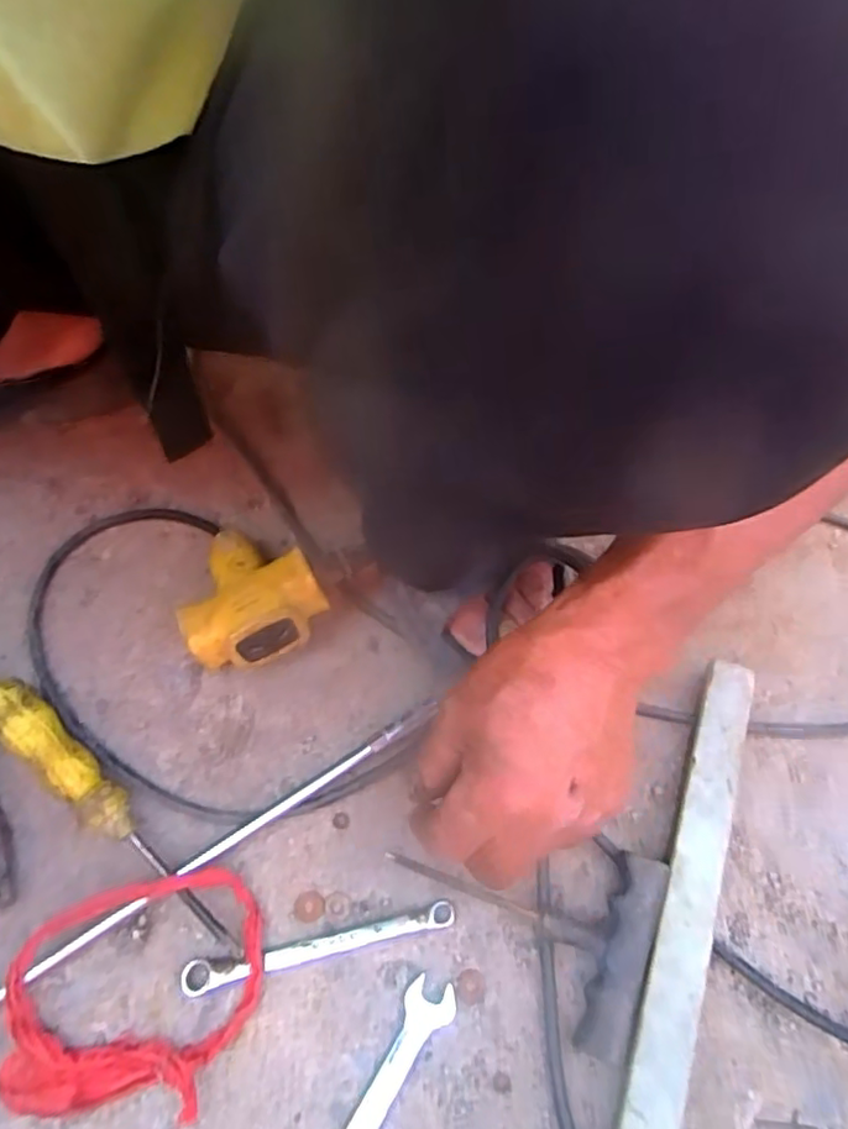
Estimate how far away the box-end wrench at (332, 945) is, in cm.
36.9
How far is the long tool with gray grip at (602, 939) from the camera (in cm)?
37.1
